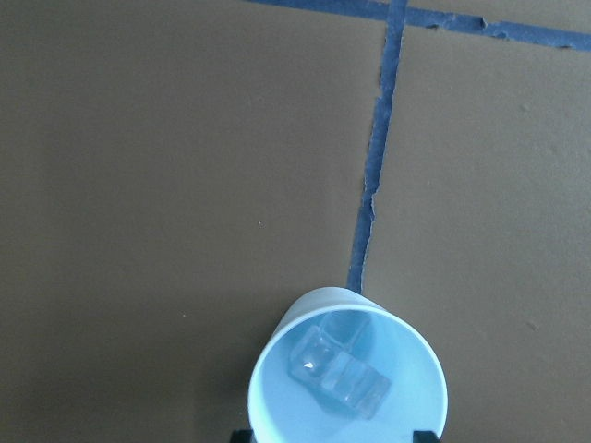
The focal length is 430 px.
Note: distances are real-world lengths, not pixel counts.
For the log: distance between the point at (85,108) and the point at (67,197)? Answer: 5.1 centimeters
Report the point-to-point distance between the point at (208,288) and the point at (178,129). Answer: 9.2 centimeters
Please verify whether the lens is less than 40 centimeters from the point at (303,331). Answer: yes
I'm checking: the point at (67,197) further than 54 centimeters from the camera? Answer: no
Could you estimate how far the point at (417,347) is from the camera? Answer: 17.7 centimeters
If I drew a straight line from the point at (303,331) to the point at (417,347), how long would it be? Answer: 8.1 centimeters
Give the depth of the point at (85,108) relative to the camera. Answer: 24.1 centimeters
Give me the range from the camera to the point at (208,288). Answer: 24.7 centimeters
